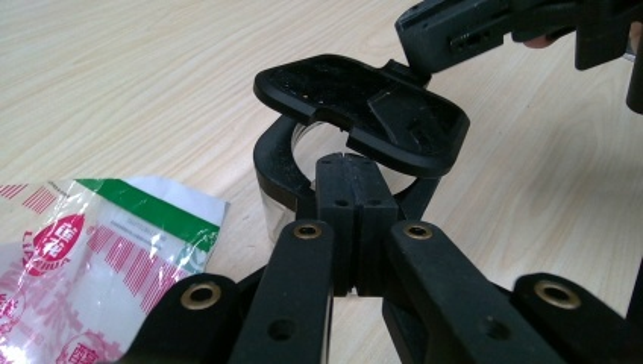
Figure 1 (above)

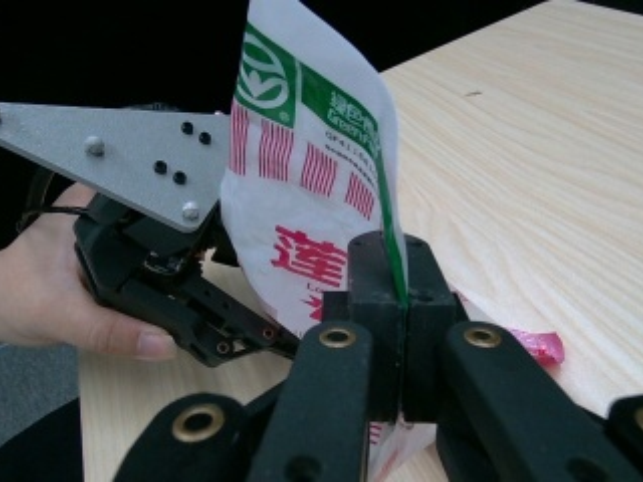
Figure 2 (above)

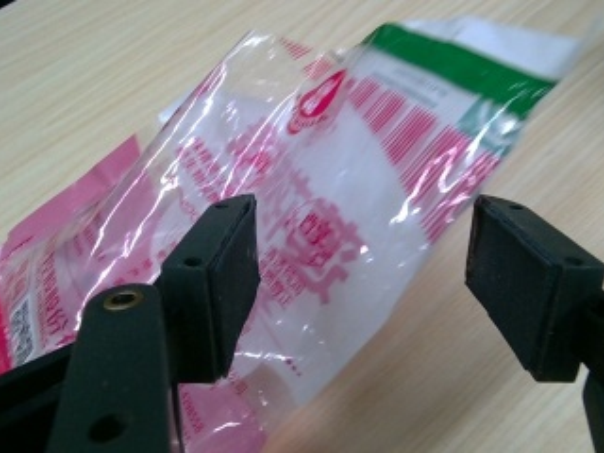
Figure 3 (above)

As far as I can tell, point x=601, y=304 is 2.6 inches from the camera.
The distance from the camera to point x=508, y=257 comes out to 3.1 inches.
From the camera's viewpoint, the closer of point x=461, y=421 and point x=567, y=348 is point x=567, y=348.
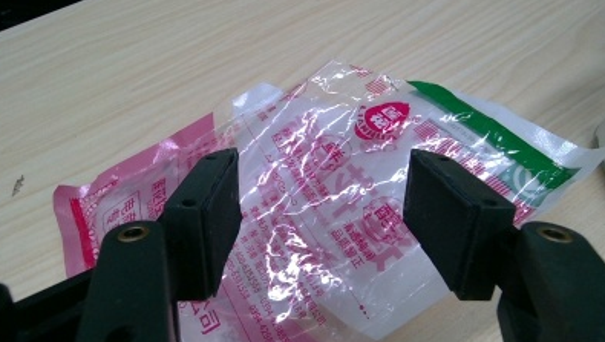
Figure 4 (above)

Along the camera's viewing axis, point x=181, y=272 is 3.1 inches out.
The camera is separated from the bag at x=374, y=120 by 6.5 inches.
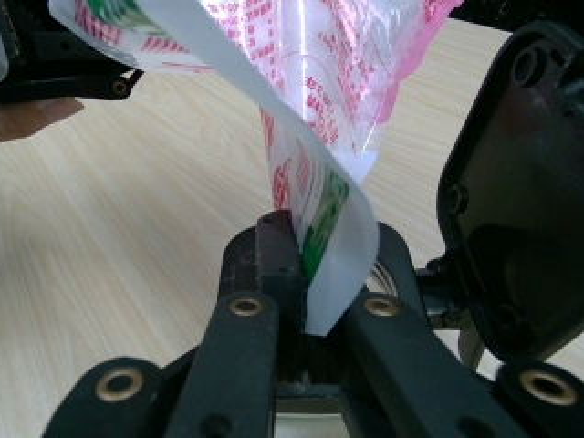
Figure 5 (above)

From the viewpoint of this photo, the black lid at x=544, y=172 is 4.1 inches away.
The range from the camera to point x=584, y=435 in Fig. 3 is 4.8 inches.
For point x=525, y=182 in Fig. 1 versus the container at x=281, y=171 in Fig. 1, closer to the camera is the container at x=281, y=171 in Fig. 1.
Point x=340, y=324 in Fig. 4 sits 5.0 inches from the camera.
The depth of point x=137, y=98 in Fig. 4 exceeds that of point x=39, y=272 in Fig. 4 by 2.8 inches.
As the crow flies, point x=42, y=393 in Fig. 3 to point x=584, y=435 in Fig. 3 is 5.7 inches.
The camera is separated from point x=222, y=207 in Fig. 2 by 6.2 inches.
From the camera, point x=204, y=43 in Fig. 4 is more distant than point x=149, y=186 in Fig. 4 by 4.4 inches.
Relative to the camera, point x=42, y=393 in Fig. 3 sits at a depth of 2.6 inches.
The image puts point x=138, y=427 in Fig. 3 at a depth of 1.9 inches.
